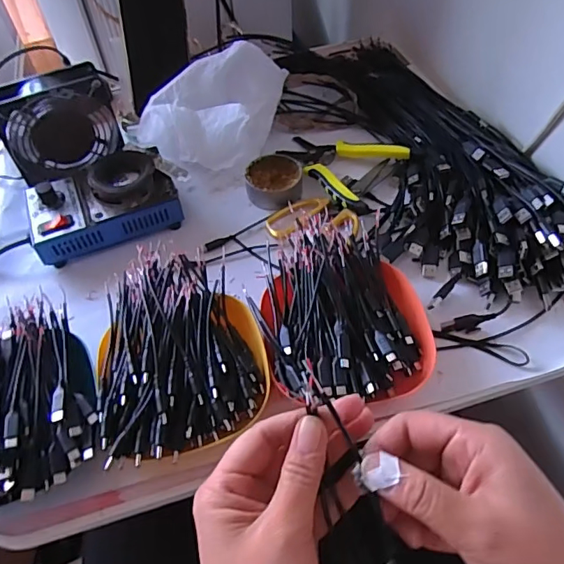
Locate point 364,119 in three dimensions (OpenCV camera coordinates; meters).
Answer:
(0.101, -0.202, 0.616)

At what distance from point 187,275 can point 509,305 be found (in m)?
0.293

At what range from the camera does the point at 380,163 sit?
57.7 centimetres

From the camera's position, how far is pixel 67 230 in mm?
499

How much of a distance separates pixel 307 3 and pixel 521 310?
92.3 centimetres

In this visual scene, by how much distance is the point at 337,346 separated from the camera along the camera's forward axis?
15.53 inches

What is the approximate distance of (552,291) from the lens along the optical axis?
0.455m

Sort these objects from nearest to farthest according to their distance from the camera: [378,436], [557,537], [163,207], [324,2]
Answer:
[557,537]
[378,436]
[163,207]
[324,2]

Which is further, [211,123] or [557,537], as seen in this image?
[211,123]

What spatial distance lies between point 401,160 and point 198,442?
1.257 feet

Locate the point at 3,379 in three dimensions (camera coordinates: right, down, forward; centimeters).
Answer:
(-21.7, 7.6, 38.8)

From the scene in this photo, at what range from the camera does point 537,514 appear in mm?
229

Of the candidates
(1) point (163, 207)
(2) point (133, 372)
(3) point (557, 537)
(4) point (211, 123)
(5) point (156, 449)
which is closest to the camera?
(3) point (557, 537)

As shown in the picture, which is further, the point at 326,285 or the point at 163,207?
the point at 163,207

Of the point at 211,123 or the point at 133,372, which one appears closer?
the point at 133,372

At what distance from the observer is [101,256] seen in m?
0.527

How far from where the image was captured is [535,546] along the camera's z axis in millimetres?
221

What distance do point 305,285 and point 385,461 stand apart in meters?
0.201

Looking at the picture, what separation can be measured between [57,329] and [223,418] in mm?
172

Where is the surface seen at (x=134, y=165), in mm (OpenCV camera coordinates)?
(-155, -123, 524)

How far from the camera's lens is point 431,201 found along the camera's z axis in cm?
50.9

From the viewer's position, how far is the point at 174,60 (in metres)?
0.616

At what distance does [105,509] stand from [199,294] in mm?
182
